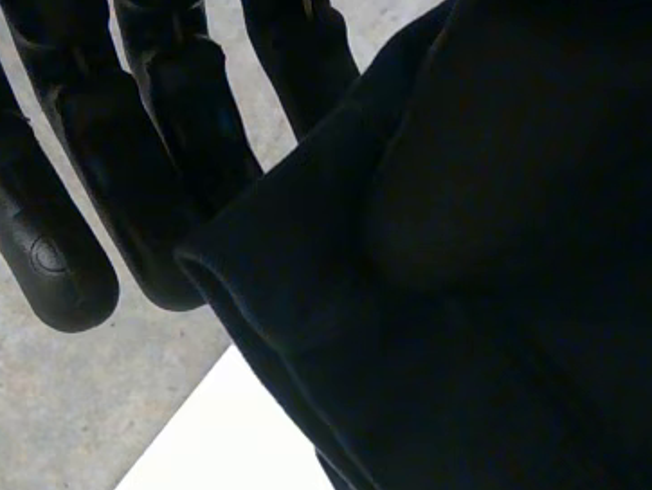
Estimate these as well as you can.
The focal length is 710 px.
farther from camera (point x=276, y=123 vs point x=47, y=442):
Point x=276, y=123
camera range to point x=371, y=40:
67 centimeters
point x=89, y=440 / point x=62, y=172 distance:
22 centimeters
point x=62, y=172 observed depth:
55 centimeters
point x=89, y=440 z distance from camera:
54 centimeters
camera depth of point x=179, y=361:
58 centimeters
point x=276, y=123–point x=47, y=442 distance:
33 centimeters
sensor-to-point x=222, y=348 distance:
59 centimeters
